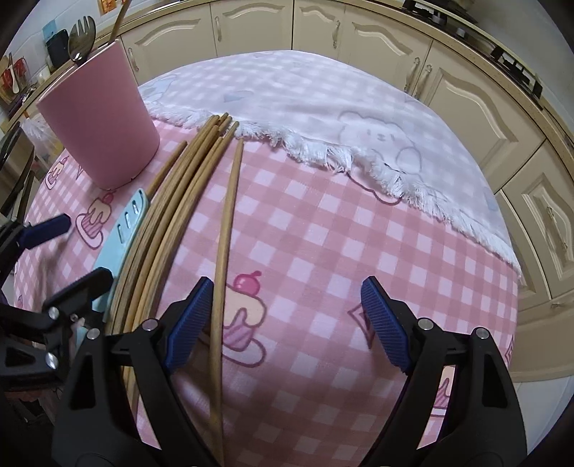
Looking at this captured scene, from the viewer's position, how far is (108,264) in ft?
0.356

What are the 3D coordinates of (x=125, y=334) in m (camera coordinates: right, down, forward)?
(-0.063, 0.044, 0.059)

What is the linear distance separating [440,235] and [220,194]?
0.161 meters

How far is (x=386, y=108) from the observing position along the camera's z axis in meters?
0.198

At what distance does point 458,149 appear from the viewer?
7.10 inches

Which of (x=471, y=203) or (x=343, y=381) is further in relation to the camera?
(x=471, y=203)

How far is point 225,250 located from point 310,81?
209 millimetres

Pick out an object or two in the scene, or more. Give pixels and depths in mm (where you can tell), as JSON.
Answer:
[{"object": "white fringed cloth", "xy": [323, 107], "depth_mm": 191}, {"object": "single chopstick", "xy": [225, 234], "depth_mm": 132}, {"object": "cup", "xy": [96, 119]}]

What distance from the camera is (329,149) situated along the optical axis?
0.160 meters

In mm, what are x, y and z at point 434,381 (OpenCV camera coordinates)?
(43, 47, 41)

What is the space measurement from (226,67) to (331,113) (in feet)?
0.565

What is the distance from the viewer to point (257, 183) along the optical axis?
152 millimetres

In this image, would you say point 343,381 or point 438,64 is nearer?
point 343,381

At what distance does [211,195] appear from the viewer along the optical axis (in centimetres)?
14.6

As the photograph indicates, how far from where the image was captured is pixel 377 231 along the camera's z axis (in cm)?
13.7

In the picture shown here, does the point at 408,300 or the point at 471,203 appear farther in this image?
the point at 471,203

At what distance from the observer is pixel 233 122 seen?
0.177 metres

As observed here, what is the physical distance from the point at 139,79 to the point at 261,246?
3.848 feet
